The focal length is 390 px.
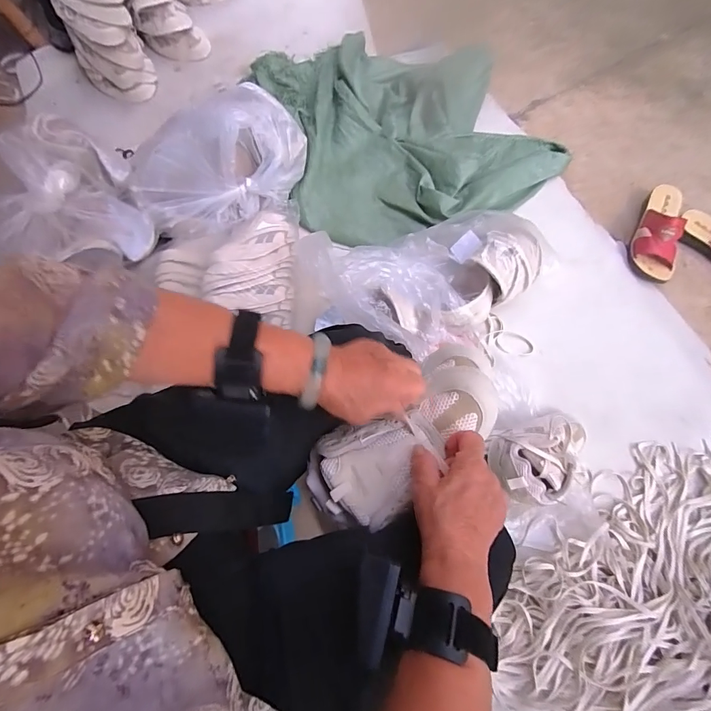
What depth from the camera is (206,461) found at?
357 mm

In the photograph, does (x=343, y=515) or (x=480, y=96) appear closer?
(x=343, y=515)

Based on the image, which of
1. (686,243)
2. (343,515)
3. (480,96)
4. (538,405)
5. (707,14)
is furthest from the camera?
(707,14)

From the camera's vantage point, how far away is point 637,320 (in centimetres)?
82.4

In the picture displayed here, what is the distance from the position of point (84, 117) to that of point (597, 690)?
5.819 feet

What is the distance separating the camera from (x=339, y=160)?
3.260ft

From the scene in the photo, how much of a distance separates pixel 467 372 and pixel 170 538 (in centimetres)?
29.8

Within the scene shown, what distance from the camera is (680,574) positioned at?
65.7 cm

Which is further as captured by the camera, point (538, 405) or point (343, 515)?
point (538, 405)

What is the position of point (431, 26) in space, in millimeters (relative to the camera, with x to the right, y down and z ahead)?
(213, -922, 1091)

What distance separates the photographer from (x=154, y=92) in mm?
1095

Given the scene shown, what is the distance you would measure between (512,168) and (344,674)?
951 millimetres

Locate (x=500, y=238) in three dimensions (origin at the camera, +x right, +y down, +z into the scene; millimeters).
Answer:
(262, -211, 701)

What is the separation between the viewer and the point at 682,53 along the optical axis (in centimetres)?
101.9

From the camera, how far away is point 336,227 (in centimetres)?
89.4

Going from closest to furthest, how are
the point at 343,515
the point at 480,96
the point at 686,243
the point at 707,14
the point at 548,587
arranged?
the point at 343,515 → the point at 548,587 → the point at 686,243 → the point at 480,96 → the point at 707,14

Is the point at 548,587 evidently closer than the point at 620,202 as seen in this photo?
Yes

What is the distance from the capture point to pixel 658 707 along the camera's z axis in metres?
0.592

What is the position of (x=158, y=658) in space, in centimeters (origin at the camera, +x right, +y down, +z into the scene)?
(-10.0, 15.4, 19.8)

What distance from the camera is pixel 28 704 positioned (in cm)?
15.3

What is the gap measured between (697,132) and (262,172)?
104.8 cm

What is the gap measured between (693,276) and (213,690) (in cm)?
107.7

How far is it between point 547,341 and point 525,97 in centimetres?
65.2
